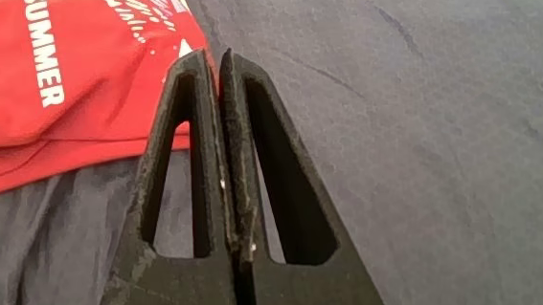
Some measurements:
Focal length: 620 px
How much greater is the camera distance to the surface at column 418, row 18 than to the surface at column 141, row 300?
307mm
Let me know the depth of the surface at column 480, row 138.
318mm
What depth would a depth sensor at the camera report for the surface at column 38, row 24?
268mm
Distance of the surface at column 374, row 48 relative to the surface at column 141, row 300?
303mm
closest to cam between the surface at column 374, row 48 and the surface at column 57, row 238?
the surface at column 57, row 238
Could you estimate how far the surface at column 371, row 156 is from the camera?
304mm
